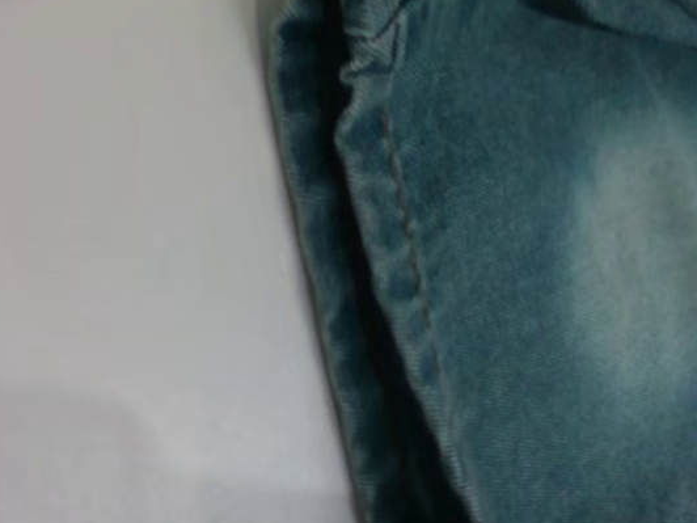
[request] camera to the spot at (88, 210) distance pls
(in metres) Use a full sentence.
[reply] The camera sees the spot at (88, 210) at a depth of 0.121 metres.
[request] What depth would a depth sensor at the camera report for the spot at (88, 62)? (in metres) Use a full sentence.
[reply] The camera is separated from the spot at (88, 62) by 0.123 metres.
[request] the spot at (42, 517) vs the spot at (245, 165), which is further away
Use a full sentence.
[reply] Of the pair the spot at (42, 517) and the spot at (245, 165), the one farther out is the spot at (245, 165).
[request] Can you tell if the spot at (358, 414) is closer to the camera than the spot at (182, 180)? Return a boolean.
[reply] false
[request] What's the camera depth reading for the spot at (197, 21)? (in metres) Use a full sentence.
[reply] The distance between the camera and the spot at (197, 21) comes out to 0.138 metres.
